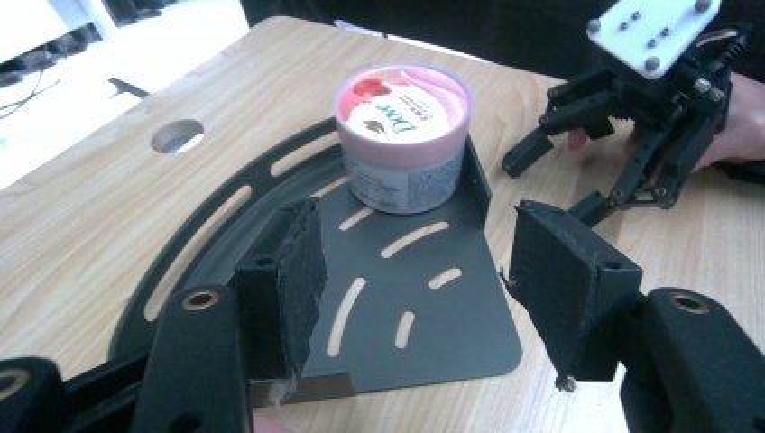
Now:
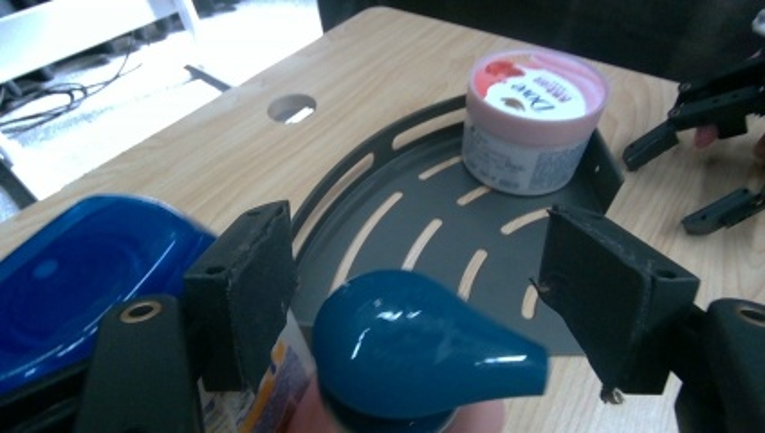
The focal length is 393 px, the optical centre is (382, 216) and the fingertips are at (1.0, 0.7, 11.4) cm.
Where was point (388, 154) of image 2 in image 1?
[269, 182]
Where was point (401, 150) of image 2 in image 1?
[284, 176]
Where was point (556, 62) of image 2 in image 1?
[424, 76]
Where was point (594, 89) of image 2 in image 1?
[457, 104]
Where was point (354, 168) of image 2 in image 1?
[229, 203]
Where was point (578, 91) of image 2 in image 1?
[441, 107]
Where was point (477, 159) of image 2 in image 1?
[355, 182]
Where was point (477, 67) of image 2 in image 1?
[345, 87]
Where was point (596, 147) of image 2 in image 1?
[470, 160]
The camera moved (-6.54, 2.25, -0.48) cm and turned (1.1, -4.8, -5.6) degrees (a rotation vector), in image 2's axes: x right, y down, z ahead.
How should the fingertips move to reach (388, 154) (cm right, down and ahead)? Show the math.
Match in image 1: (269, 182)
Lens distortion: small
Without the rotation = (269, 182) rotated by (-1.1, 4.8, 5.6) degrees = (307, 181)
Disparity in x = 307 - 388 = -81 px
Pixels from centre = 307 - 382 = -75 px
Depth = (focal length * move right - pixels from centre * move ahead) / disparity = (393 * (-6.54) - (-75) * (-0.48)) / (-81) = (-2570.22 - 36) / (-81) = -2606.22 / (-81) = 32.2 cm
Right of the camera = (x - centre x) * depth / focal length = (388 - 382) * 32.2 / 393 = 0.5 cm
Down from the camera = (y - centre y) * depth / focal length = (154 - 216) * 32.2 / 393 = -5.1 cm
Offset = (right, down, depth) - fingertips = (0.5, -5.1, 32.2) - (1.0, 0.7, 11.4) = (-0.5, -5.8, 20.8) cm
Between the fingers? no
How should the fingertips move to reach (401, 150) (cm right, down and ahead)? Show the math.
Match in image 1: (284, 176)
Lens distortion: small
Without the rotation = (284, 176) rotated by (-1.1, 4.8, 5.6) degrees = (322, 177)
Disparity in x = 322 - 401 = -79 px
Pixels from centre = 322 - 382 = -60 px
Depth = (focal length * move right - pixels from centre * move ahead) / disparity = (393 * (-6.54) - (-60) * (-0.48)) / (-79) = (-2570.22 - 28.8) / (-79) = -2599.02 / (-79) = 32.9 cm
Right of the camera = (x - centre x) * depth / focal length = (401 - 382) * 32.9 / 393 = 1.6 cm
Down from the camera = (y - centre y) * depth / focal length = (150 - 216) * 32.9 / 393 = -5.5 cm
Offset = (right, down, depth) - fingertips = (1.6, -5.5, 32.9) - (1.0, 0.7, 11.4) = (0.6, -6.2, 21.5) cm
Between the fingers? no
